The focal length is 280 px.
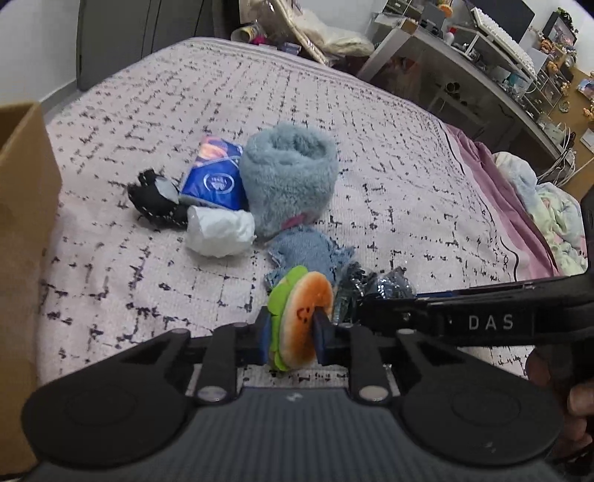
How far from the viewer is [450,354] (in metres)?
0.073

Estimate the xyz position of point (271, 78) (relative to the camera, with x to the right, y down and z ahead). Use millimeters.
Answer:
(-42, -312, 441)

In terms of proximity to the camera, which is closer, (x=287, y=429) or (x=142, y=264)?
(x=287, y=429)

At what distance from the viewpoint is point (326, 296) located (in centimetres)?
15.9

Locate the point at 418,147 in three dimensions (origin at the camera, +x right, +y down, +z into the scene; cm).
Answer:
(22.1, -17.7, 43.5)

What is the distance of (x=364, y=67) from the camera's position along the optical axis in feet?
2.349

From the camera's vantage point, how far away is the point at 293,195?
19.3cm

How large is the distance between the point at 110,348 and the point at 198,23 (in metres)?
1.279

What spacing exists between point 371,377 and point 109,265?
17.5 cm

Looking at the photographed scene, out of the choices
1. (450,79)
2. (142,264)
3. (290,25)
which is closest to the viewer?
(142,264)

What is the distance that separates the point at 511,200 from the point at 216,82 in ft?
1.974

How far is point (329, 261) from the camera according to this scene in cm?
19.9

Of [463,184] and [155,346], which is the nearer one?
[155,346]

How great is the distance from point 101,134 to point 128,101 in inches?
3.26

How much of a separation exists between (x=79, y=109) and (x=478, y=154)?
812 millimetres

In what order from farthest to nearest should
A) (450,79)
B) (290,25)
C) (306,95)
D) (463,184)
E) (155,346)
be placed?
(450,79) > (290,25) > (306,95) > (463,184) > (155,346)

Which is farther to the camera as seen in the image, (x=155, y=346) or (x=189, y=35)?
(x=189, y=35)

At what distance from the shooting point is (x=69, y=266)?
0.485ft

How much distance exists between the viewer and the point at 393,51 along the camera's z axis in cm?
60.1

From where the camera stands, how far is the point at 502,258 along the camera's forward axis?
1.085ft

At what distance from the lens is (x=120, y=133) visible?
0.754 feet

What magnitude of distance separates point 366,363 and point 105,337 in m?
0.149

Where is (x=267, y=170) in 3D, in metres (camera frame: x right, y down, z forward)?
(-0.019, -0.055, 0.192)
